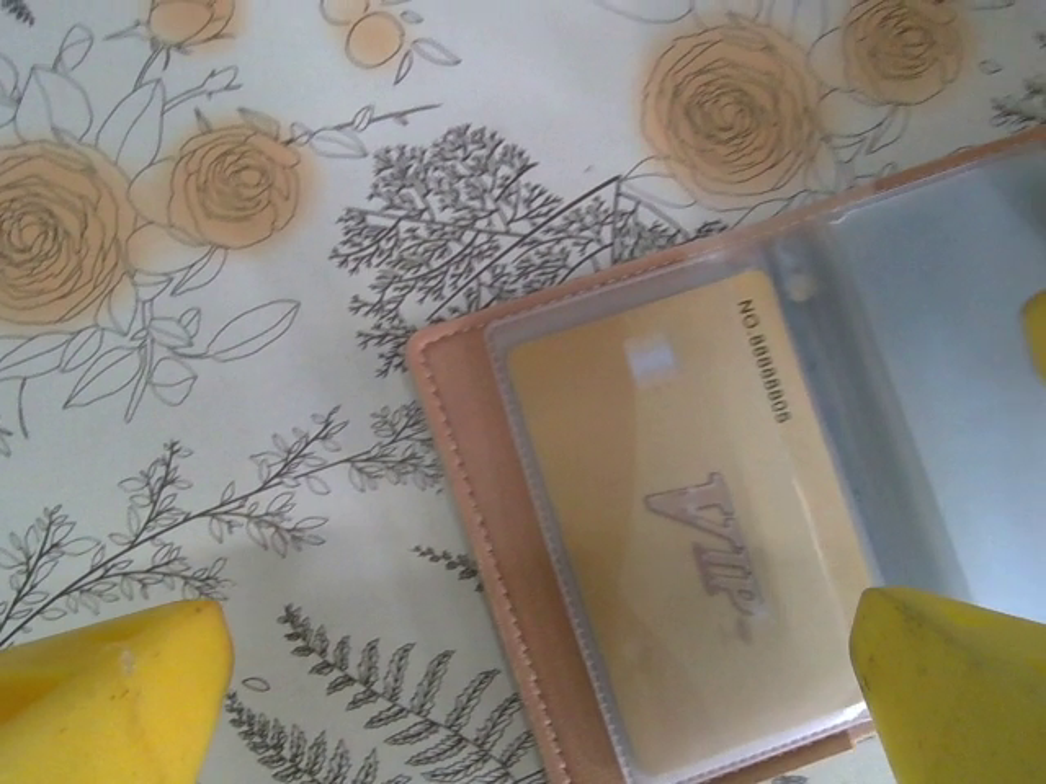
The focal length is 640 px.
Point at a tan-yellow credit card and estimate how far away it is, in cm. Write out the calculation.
Pixel: (710, 543)
Opposite edges: (632, 309), (769, 737)
Span in the image = √((769 − 632)² + (737 − 309)²) = 449 px
True span ≈ 8.9 cm
Depth = focal length × true span ÷ span in the image = 640 × 8.9 ÷ 449 = 12.7 cm
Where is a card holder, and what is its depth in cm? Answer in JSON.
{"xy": [666, 481], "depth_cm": 12.5}
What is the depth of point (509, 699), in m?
0.126
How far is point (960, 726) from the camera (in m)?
0.072
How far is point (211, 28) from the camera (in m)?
0.133
